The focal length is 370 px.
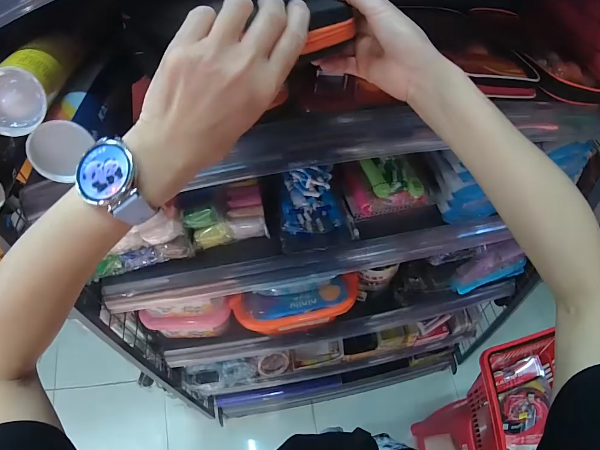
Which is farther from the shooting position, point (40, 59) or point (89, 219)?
point (40, 59)

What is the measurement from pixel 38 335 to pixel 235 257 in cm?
40.6

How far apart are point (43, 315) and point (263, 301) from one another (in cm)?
53.0

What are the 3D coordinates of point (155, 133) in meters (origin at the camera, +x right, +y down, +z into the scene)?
(-0.088, -0.059, 0.213)

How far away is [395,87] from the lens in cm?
28.1

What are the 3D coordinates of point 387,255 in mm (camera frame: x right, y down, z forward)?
(158, 52, 645)

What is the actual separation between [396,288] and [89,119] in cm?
70.0

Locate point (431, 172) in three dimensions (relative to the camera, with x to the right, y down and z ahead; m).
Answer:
(0.231, -0.094, 0.610)

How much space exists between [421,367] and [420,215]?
937mm

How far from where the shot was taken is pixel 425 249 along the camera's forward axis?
64.0 centimetres

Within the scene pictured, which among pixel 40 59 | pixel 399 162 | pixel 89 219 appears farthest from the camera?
pixel 399 162

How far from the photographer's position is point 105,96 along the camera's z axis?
31.3 centimetres

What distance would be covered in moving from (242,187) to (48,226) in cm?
42.9

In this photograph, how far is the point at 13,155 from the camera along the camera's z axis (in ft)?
0.959

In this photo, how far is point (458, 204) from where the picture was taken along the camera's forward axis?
0.562 m

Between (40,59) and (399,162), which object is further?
(399,162)

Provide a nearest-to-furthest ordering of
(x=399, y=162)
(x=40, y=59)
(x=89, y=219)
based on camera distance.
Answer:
(x=89, y=219), (x=40, y=59), (x=399, y=162)

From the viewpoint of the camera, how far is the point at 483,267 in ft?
2.472

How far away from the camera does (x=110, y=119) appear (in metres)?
0.305

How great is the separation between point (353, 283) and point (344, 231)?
0.155 m

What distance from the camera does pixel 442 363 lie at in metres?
1.302

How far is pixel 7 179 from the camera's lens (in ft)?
0.934
